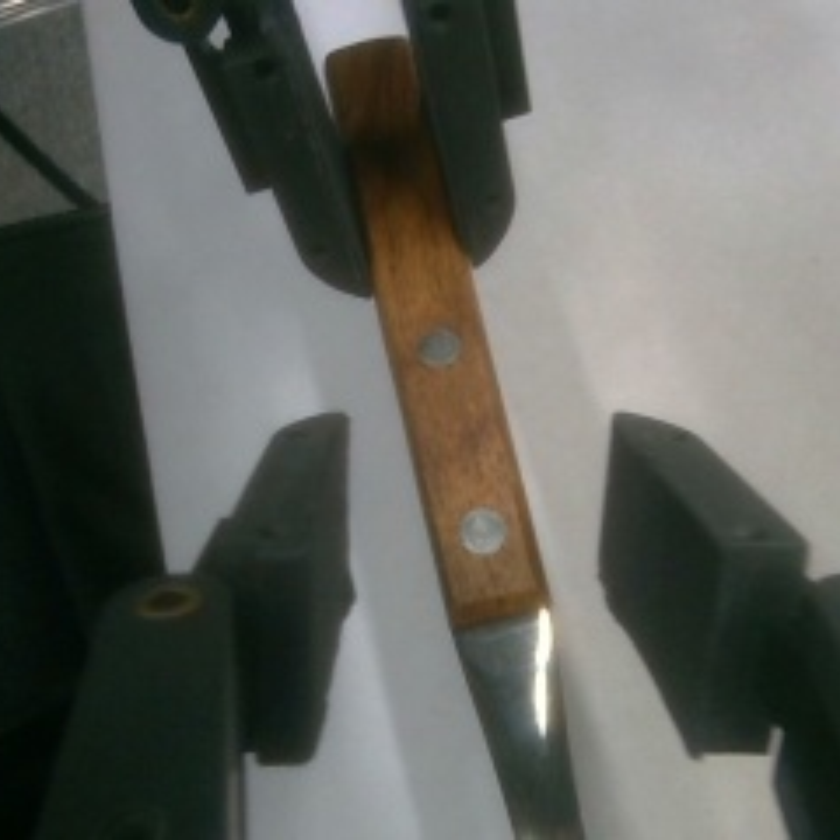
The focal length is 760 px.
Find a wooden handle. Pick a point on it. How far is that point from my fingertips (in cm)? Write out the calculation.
Where the fingertips would meet: at (468, 464), depth ≈ 11.2 cm
Wooden handle: at (474, 498), depth ≈ 9.7 cm
Ahead = object depth − fingertip depth = 9.7 − 11.2 = -1.5 cm
Right of the fingertips ≈ -0.1 cm
Down from the fingertips ≈ 0.3 cm
Straight-line distance = √(ahead² + right² + down²) = √((-1.5)² + (-0.1)² + 0.3²) = 1.5 cm
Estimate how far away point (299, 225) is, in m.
0.108
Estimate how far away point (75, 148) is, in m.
0.986
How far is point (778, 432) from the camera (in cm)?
14.5
